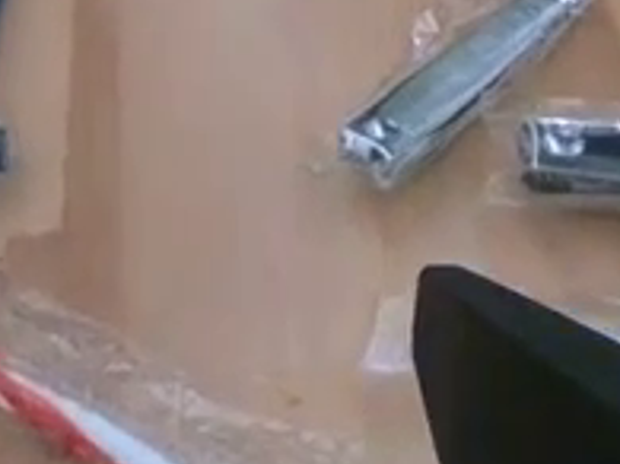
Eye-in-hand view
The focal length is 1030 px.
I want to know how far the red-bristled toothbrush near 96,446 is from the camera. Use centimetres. Approximately 19.4 centimetres
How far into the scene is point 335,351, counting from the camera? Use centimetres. Approximately 21.4 centimetres
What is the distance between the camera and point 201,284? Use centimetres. Approximately 22.7 centimetres
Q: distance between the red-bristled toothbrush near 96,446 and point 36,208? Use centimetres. Approximately 7.3 centimetres
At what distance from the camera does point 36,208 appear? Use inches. Approximately 9.7 inches
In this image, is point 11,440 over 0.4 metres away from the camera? No
